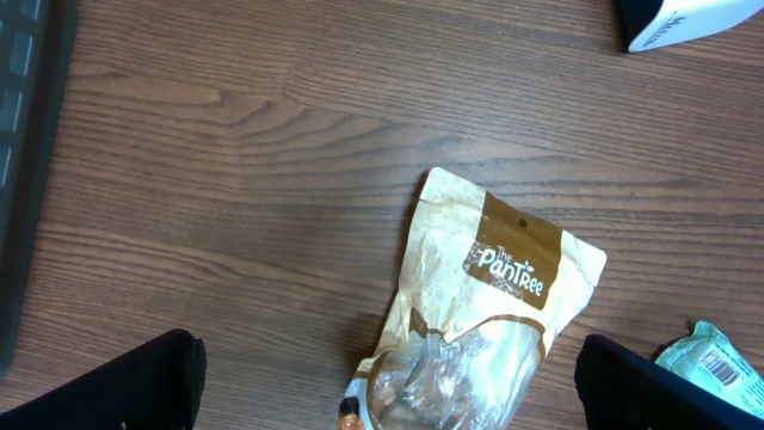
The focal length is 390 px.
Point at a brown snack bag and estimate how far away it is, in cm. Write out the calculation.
Location: (499, 272)
Opposite edges: (394, 300), (543, 356)
Span in the image = sqrt((543 - 394)**2 + (356 - 300)**2) = 159 px
Real span ~ 11.5 cm
Depth = focal length * real span / span in the image = 390 * 11.5 / 159 = 28.2 cm
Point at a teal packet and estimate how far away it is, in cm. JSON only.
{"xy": [704, 358], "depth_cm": 27.7}
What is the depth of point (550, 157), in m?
0.297
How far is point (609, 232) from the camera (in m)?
0.297
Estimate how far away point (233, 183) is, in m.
0.297
